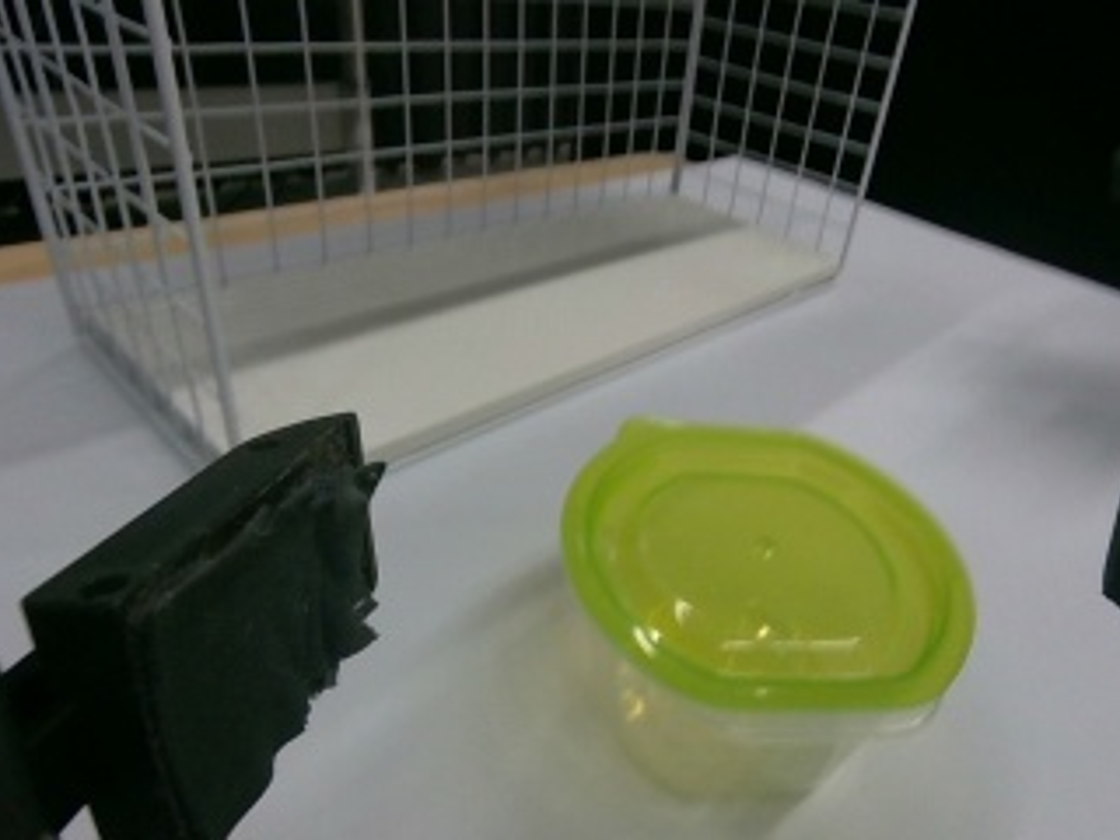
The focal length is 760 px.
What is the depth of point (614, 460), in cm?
21.4
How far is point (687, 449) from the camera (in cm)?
22.5
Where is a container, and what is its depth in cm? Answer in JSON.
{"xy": [768, 575], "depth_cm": 19.2}
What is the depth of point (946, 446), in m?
0.368
